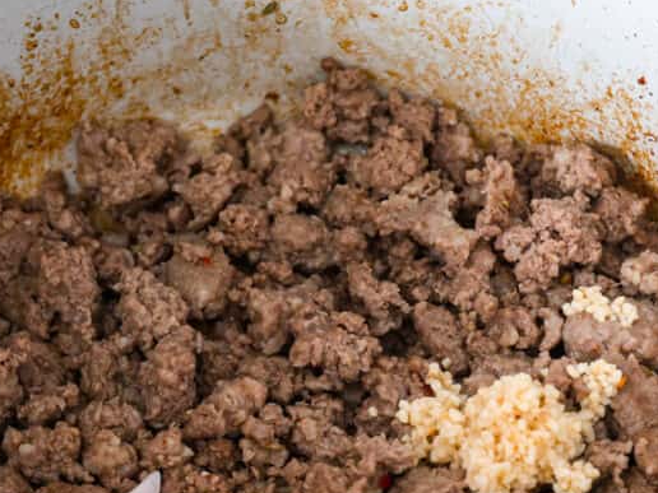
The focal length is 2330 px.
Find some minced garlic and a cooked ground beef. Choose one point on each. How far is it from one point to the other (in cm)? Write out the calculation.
Minced garlic: pixel (511, 431), depth ~ 45.4 cm
Cooked ground beef: pixel (272, 399), depth ~ 47.6 cm
Offset in the image plane ~ 4.8 cm
Depth offset = 47.6 - 45.4 = 2.2 cm
Distance = sqrt(offset in the image plane**2 + depth offset**2) = sqrt(4.8**2 + 2.2**2) = 5.3 cm
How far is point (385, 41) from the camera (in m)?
0.504
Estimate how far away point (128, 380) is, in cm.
48.1
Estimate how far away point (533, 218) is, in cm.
48.8
